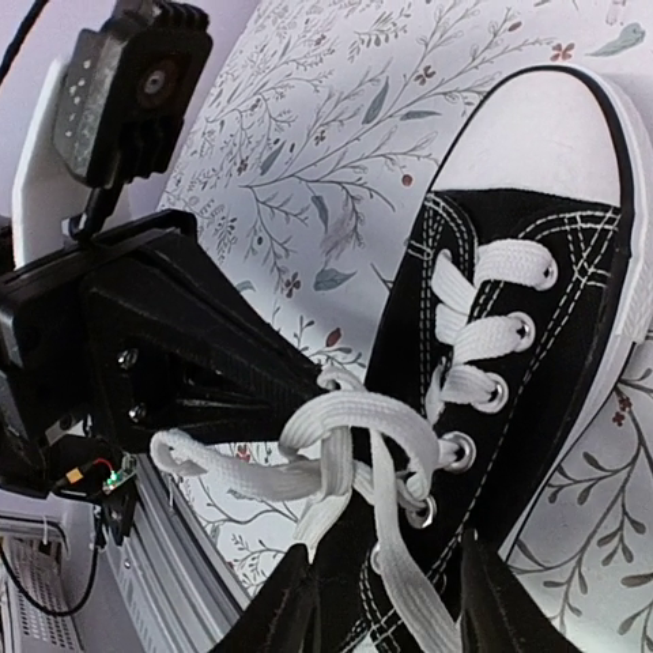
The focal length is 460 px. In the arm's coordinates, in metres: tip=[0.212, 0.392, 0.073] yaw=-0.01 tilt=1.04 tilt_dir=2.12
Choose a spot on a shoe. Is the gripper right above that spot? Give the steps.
Shoe: pixel (524, 295)
Going straight down, the gripper lands at: (422, 555)
Gap right in the image ≈ 0.029 m
Gap up in the image ≈ 0.060 m
Image right, in the arm's axes = (cos(yaw), sin(yaw)) = (cos(-0.01), sin(-0.01)) = (1.000, -0.010)
Image up, in the arm's axes = (-sin(yaw), cos(yaw)) = (0.010, 1.000)
Move = gap right × image right + gap up × image up = 0.029 × (1.000, -0.010) + 0.060 × (0.010, 1.000) = (0.030, 0.060) m
Goal = tip + move = (0.212, 0.392) + (0.030, 0.060) = (0.242, 0.452) m
Length of the move = √(0.030² + 0.060²) = 0.067 m
Lined up (within 0.02 m)? 0.067 ≥ 0.02, so no
